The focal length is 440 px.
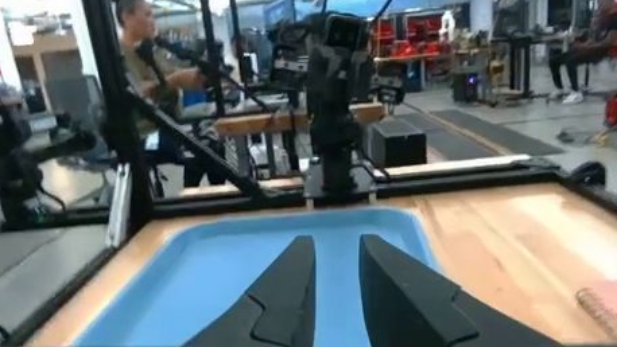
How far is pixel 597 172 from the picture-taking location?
27.51 inches

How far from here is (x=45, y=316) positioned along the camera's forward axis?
49.6 cm

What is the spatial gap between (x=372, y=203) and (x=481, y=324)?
0.685m

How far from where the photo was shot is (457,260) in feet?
1.729

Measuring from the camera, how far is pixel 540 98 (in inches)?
222.25

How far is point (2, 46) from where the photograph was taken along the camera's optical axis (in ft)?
14.661

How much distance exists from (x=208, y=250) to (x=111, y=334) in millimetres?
207

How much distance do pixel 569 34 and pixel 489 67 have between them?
3.062ft

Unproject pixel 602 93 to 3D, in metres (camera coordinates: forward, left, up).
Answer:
(5.163, -3.450, 0.938)

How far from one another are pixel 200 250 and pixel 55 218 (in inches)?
13.70

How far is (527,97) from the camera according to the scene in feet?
18.644

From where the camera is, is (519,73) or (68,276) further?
(519,73)

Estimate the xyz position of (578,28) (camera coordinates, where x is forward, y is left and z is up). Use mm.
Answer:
(5189, -3171, 1699)

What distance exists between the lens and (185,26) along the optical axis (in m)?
4.624

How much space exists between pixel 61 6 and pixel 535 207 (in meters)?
5.586

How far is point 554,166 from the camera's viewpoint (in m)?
0.760

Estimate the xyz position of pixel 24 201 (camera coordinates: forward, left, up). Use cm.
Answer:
(78.0, 51.5, -5.0)

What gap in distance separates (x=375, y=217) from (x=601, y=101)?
5.782 metres

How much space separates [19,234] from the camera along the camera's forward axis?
2.624 ft

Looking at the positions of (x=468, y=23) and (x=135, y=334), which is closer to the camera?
(x=135, y=334)

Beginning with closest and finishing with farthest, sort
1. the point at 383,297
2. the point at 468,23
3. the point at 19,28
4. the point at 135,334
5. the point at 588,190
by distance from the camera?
the point at 383,297 → the point at 135,334 → the point at 588,190 → the point at 19,28 → the point at 468,23

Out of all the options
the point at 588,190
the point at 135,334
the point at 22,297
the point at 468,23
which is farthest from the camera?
the point at 468,23

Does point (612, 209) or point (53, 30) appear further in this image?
point (53, 30)
